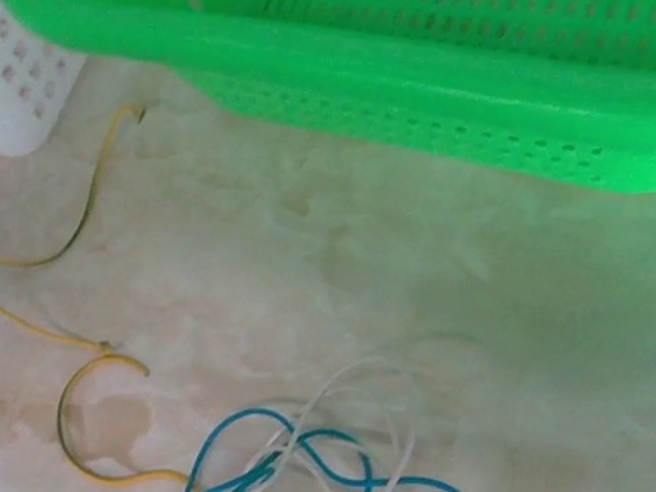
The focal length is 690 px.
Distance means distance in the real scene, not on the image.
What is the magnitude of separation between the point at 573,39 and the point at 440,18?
4.8cm

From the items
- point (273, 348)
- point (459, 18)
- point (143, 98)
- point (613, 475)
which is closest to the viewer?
point (613, 475)

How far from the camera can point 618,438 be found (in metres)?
0.197

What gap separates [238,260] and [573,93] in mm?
146

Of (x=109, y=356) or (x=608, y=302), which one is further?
(x=109, y=356)

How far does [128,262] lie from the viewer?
0.270 meters

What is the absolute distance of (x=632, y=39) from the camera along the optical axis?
0.797ft

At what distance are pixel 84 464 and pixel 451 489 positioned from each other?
5.28 inches

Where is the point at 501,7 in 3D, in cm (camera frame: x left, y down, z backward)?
(-6.2, -8.5, -26.3)

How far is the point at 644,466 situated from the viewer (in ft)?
0.632

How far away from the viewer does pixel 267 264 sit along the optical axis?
0.252m

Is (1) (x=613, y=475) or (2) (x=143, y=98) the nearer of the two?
(1) (x=613, y=475)

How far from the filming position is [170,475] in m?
0.228

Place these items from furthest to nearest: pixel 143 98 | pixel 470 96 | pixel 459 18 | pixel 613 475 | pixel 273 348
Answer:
pixel 143 98
pixel 459 18
pixel 273 348
pixel 613 475
pixel 470 96

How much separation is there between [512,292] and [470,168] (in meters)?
0.048

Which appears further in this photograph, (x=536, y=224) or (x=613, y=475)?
(x=536, y=224)

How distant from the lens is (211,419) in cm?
23.2

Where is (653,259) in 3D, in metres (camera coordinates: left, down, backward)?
(-0.097, 0.005, -0.216)

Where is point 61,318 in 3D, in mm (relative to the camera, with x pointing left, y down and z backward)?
(108, 29, -268)

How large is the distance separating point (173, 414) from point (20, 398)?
0.070 meters

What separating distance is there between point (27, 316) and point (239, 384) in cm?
10.3

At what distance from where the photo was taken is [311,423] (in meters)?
0.223

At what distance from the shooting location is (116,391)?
24.7 cm
